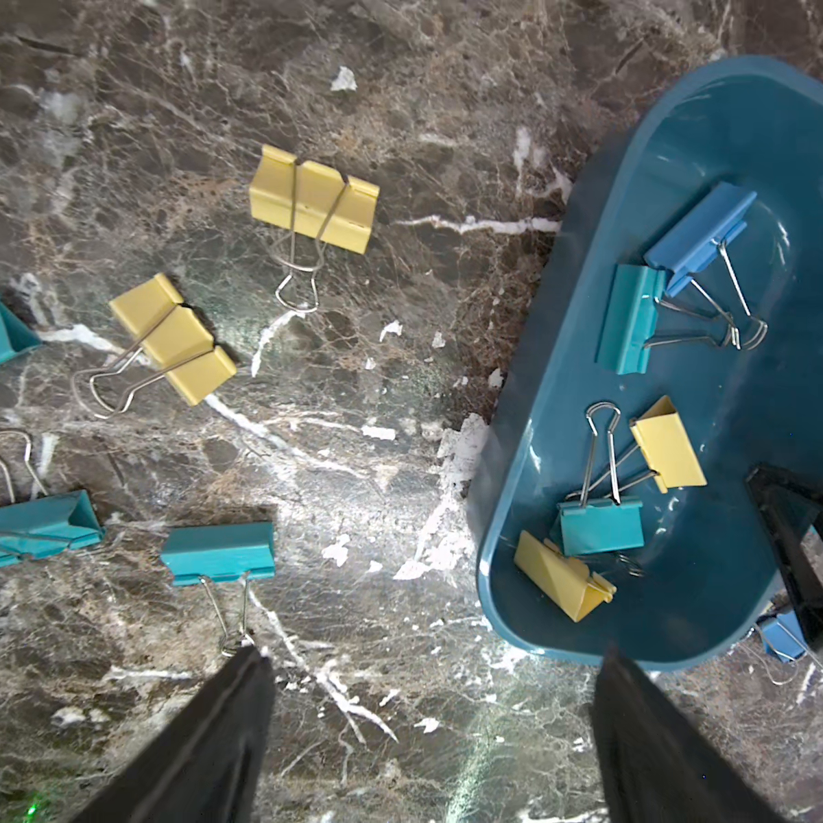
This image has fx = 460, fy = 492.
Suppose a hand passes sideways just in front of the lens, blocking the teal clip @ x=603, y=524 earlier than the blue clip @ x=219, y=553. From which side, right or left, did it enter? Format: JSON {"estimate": "right"}
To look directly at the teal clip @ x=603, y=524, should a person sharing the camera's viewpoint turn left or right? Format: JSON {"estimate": "right"}
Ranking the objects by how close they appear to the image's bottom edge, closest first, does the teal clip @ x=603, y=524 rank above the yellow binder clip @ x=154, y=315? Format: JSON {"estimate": "yes"}
